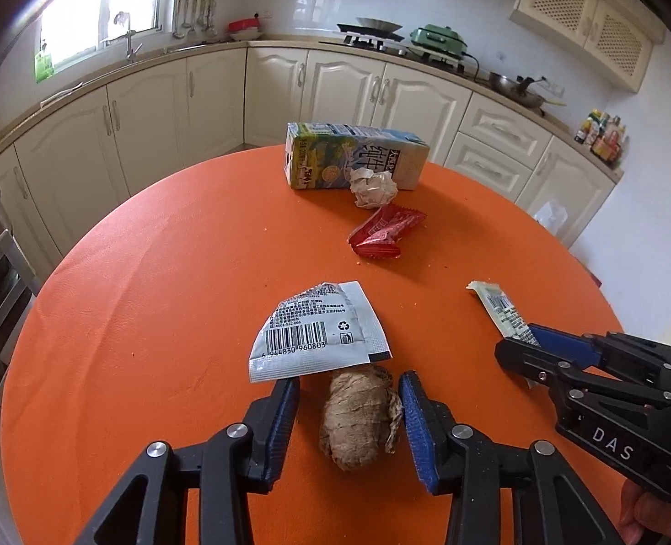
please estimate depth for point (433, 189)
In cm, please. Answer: 32.4 centimeters
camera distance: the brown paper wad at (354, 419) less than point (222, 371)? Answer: yes
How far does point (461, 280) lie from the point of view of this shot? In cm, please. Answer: 22.4 centimeters
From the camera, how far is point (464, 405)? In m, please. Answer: 0.151 meters
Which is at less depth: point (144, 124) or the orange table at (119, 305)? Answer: the orange table at (119, 305)
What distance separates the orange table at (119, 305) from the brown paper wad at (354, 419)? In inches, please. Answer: 6.9 inches
